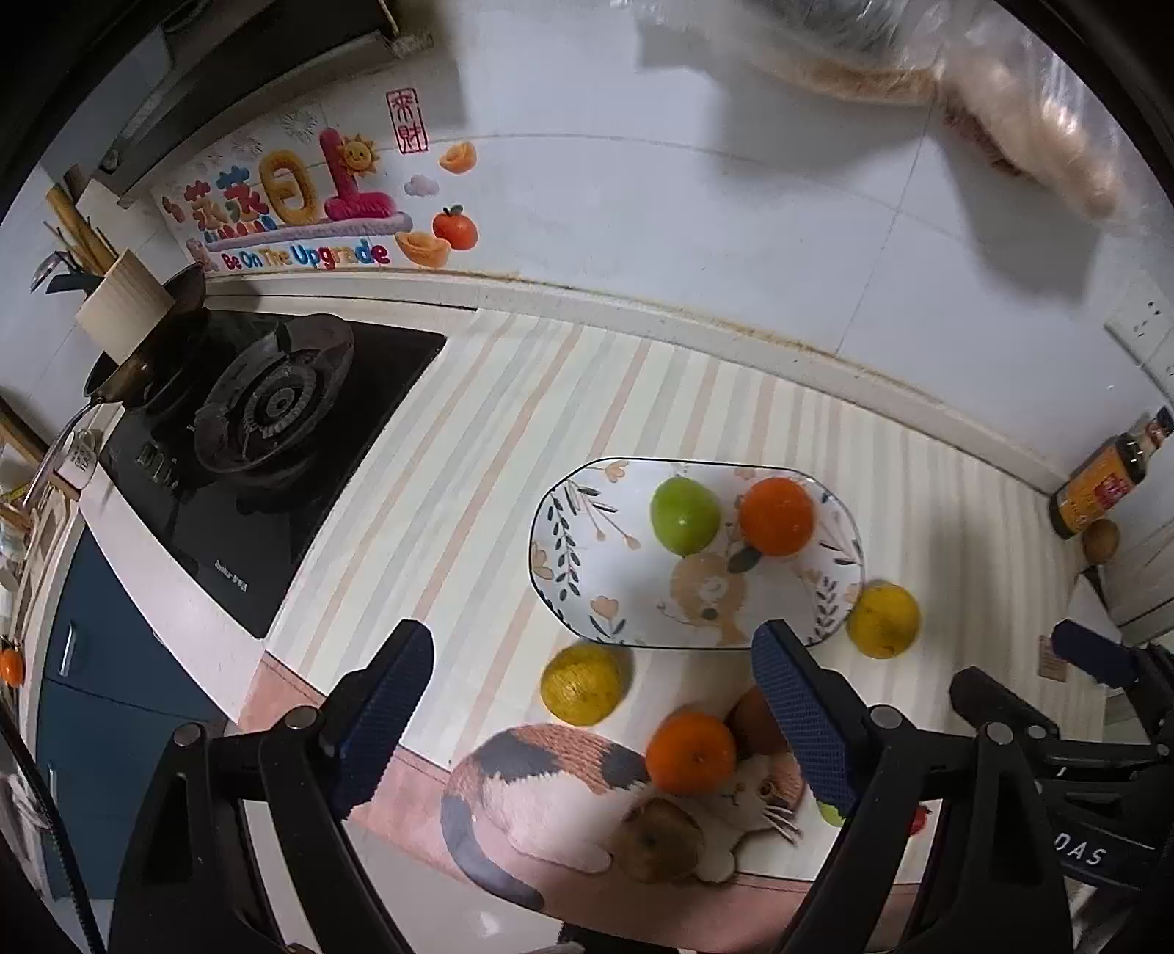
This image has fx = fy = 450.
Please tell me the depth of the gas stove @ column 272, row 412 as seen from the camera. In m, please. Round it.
0.45 m, roughly.

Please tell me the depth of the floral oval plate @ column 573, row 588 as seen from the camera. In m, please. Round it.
0.35 m, roughly.

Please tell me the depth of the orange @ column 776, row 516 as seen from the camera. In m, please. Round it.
0.33 m, roughly.

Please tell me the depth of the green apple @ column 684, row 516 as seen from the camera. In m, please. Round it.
0.33 m, roughly.

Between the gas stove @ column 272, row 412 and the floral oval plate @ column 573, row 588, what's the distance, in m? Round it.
Looks like 0.43 m.

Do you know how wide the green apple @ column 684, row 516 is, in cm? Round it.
My estimate is 6 cm.

